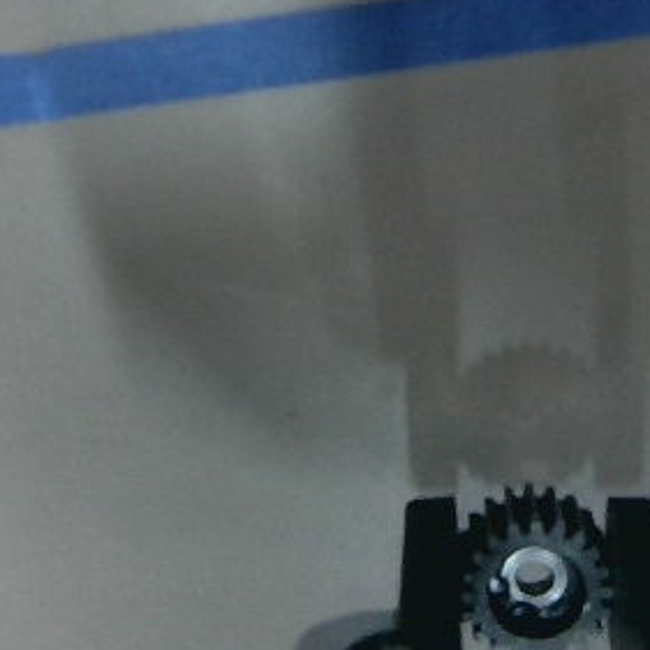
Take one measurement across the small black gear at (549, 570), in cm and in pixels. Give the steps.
Real size ≈ 1.8 cm
Edge pixels: (468, 570), (607, 570)
Size in pixels = 607 - 468 = 139 px
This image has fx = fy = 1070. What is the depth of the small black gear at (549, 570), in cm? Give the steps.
Depth = focal length × real size / size in pixels = 1070 × 1.8 / 139 = 13.9 cm
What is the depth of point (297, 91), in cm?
14.5
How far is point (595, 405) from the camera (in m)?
0.163
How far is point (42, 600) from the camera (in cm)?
17.4
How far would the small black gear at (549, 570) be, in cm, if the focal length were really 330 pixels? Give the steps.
Depth = focal length × real size / size in pixels = 330 × 1.8 / 139 = 4.3 cm
